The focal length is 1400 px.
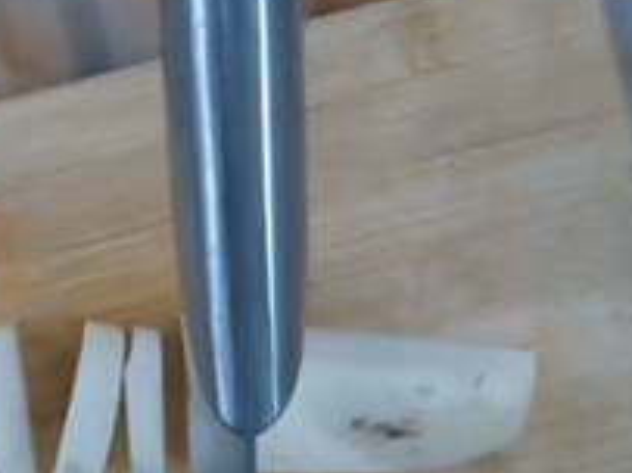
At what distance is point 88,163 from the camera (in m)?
0.336

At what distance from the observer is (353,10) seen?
0.333 metres

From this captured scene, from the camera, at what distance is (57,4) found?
34.7 centimetres

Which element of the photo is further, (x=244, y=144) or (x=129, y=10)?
(x=129, y=10)

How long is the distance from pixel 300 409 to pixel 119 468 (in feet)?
0.178

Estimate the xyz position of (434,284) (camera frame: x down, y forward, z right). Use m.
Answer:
(0.012, 0.339, 0.028)

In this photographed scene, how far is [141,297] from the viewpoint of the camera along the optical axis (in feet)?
1.113

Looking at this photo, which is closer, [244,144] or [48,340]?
[244,144]

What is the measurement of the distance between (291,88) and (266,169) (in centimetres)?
1.0

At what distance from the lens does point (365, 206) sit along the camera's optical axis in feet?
1.106

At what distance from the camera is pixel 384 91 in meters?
0.334

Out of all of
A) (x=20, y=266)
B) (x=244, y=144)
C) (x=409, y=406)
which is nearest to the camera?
(x=244, y=144)

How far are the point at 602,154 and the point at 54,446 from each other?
0.488ft

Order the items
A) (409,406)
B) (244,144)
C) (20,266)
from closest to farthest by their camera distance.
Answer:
(244,144)
(409,406)
(20,266)

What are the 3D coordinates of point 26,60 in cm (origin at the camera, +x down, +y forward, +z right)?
(-4.4, 34.9, -7.3)

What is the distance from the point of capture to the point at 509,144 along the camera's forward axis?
336 mm

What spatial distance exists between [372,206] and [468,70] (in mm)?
40

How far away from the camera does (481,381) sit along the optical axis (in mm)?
319

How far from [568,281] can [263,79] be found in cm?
19.3

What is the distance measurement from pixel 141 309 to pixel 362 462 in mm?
65

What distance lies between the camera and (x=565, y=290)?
34.0 centimetres

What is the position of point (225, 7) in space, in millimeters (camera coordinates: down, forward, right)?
(-26, 158, -10)
